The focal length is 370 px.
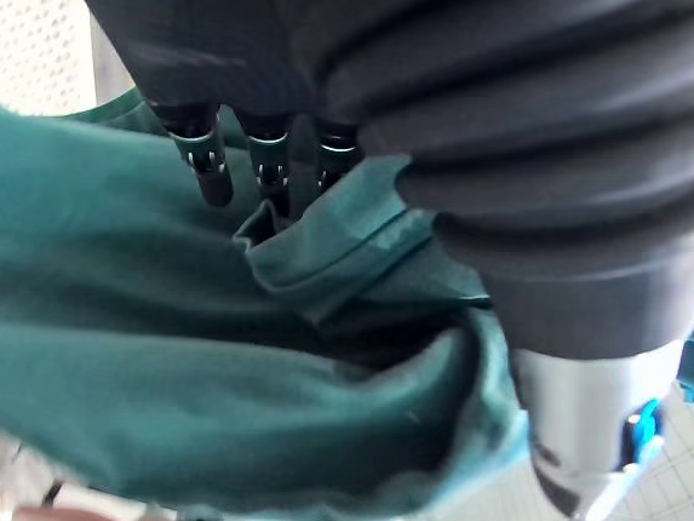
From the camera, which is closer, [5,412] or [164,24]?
[164,24]

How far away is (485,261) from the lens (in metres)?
0.068

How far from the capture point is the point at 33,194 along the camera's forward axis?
0.159 metres

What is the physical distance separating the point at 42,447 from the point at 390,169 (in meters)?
0.151

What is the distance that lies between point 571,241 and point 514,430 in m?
0.086

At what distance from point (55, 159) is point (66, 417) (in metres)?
0.108

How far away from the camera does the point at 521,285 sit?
0.068m

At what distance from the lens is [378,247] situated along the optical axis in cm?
12.2

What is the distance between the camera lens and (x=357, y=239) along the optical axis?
0.399 ft

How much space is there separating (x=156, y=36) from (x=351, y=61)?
4.7cm

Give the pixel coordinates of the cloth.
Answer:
(185, 379)

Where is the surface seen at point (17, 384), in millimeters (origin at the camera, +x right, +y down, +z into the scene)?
(-116, 44, 125)

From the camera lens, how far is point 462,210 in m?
0.065

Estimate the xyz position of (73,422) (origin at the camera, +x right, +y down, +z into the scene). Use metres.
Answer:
(-0.093, 0.055, 0.120)

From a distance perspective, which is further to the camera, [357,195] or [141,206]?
[141,206]

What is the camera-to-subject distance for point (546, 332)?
0.231 feet

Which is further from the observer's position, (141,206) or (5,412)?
(141,206)

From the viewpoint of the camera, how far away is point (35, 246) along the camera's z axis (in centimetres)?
15.5
